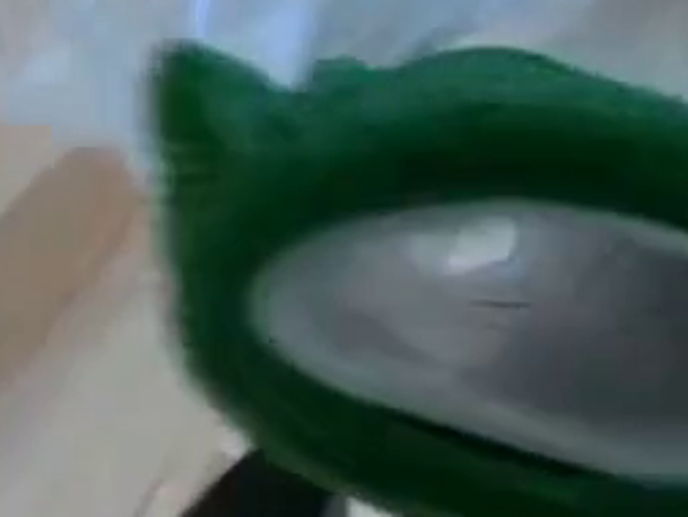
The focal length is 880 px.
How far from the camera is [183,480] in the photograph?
24.7 cm

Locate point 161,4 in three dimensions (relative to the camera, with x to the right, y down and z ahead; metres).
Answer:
(-0.052, -0.073, 0.251)

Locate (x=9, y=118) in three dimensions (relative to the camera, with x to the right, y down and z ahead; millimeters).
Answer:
(-86, -36, 226)

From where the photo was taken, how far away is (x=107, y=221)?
24.1 centimetres

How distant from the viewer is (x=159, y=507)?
0.241 m

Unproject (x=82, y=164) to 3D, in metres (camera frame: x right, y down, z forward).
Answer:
(-0.071, -0.025, 0.238)

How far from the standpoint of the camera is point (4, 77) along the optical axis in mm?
226

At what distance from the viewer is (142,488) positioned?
0.238 metres

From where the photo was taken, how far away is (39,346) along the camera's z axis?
22.3 cm

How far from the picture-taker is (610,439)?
0.063 meters

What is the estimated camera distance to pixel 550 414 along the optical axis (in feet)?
0.210

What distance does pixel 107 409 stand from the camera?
0.234 m
